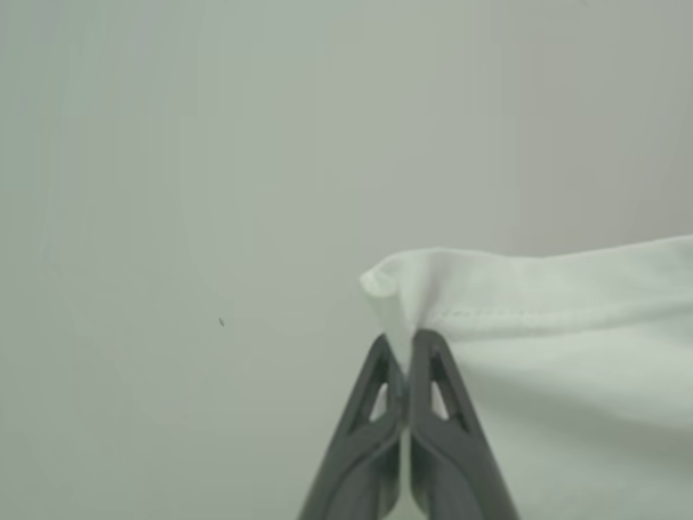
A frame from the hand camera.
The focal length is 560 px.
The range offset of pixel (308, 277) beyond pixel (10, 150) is 0.088 metres.
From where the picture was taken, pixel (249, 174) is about 0.516 metres away.
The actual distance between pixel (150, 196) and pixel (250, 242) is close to 0.094 metres.
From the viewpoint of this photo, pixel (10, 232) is 0.490 metres away.
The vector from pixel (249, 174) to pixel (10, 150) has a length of 0.185 metres.
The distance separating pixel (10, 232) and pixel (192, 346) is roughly 0.176 metres.
